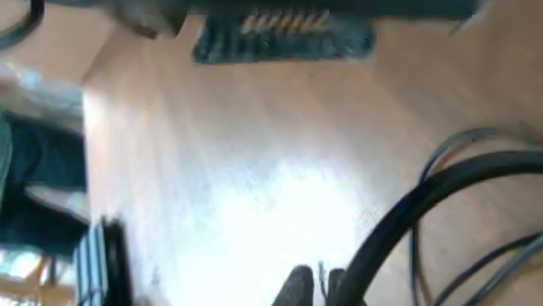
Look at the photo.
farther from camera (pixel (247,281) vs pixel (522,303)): Pixel (247,281)
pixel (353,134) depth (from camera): 31.1 cm
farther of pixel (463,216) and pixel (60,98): Pixel (60,98)
